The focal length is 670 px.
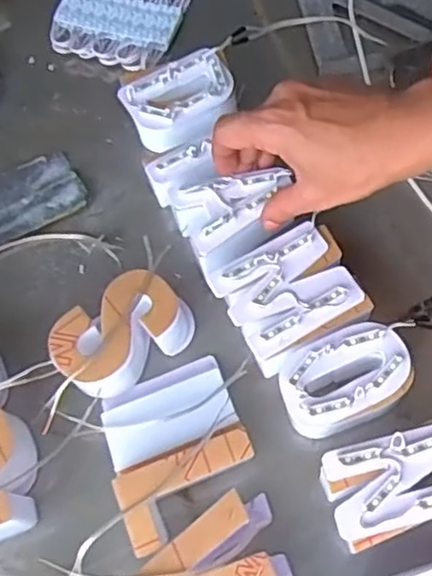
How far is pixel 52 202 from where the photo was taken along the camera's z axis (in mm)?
535

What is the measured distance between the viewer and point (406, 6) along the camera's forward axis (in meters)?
0.58

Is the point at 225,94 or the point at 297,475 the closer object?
the point at 297,475

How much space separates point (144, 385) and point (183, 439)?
0.192ft

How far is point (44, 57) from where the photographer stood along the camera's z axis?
1.972 feet

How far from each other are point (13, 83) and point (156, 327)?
10.93 inches

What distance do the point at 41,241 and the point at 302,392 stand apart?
9.29 inches

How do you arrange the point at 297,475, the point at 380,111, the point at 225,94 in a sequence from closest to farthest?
the point at 380,111 → the point at 297,475 → the point at 225,94

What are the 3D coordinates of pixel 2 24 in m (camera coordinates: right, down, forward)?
(-0.184, -0.234, 0.629)

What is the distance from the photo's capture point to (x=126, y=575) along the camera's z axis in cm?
38.7

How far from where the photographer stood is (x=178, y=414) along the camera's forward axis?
1.436 ft

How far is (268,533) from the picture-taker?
1.435 feet

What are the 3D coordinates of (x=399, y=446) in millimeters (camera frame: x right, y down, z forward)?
(111, 96, 390)

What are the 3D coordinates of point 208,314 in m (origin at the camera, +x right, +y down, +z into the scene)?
(-0.003, 0.020, 0.499)

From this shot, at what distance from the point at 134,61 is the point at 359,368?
330 mm

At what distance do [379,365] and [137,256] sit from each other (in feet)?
0.67

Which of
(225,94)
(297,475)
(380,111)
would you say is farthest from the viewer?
(225,94)

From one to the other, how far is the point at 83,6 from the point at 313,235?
315 mm

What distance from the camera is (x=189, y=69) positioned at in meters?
0.52

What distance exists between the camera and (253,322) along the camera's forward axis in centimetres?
43.3

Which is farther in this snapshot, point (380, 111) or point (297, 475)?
point (297, 475)

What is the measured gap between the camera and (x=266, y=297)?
439mm

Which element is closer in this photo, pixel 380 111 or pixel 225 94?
pixel 380 111
